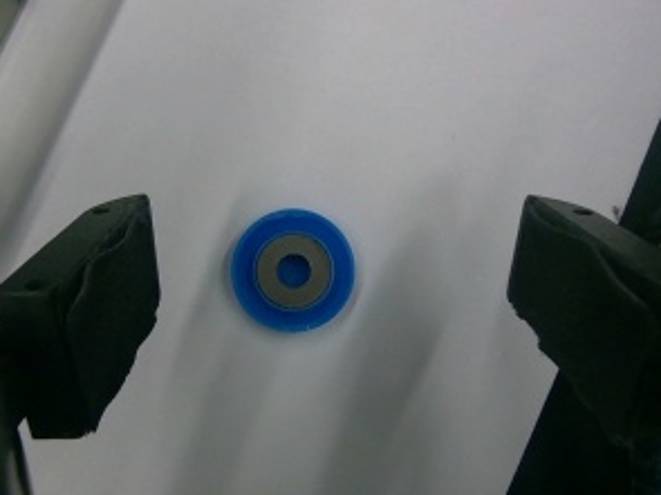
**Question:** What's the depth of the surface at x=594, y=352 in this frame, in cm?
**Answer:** 7.9 cm

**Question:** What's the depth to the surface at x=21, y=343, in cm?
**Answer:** 6.4 cm

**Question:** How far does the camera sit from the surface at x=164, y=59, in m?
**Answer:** 0.122 m

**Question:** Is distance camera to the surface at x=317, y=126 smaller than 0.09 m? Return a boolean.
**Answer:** false

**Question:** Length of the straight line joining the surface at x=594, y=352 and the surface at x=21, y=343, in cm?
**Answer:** 8.5 cm

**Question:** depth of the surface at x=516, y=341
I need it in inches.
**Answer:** 5.0 in

